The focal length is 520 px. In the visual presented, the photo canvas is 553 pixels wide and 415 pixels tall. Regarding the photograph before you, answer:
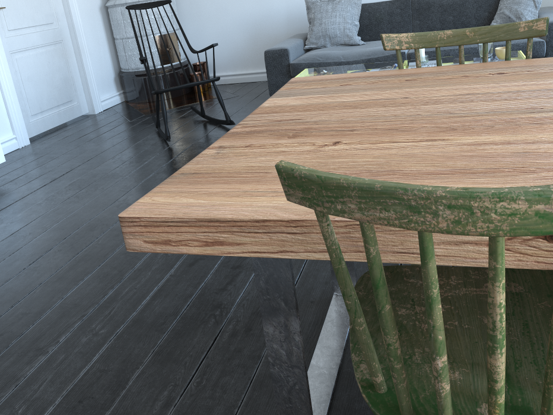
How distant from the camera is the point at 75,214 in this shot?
109 inches

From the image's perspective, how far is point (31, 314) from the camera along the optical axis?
6.39ft

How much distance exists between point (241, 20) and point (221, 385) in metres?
4.62

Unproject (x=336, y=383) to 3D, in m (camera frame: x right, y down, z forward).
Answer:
(0.16, 0.46, 1.45)

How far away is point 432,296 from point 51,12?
4.99 meters

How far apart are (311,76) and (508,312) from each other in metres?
0.97

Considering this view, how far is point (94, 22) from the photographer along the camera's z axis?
511 cm

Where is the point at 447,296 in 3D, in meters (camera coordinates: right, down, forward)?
(0.31, 0.16, 0.98)

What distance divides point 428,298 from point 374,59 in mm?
3715

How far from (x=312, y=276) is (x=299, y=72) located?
2.69 m

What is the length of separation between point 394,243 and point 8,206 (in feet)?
9.50

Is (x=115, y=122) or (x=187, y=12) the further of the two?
(x=187, y=12)

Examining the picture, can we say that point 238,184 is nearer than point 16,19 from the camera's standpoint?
Yes

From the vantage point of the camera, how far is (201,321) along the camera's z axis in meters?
1.78

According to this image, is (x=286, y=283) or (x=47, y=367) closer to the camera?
(x=286, y=283)

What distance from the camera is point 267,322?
1.14 metres

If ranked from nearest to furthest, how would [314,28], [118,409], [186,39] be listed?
[118,409], [186,39], [314,28]

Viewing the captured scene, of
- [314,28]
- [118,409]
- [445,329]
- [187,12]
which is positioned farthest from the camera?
[187,12]

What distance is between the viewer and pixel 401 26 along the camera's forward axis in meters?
4.56

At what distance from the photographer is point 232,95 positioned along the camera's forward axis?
16.8 ft

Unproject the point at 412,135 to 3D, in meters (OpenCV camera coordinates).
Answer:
(0.26, -0.14, 0.98)

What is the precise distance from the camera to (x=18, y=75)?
4.32 meters

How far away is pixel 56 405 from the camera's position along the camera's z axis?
151 cm
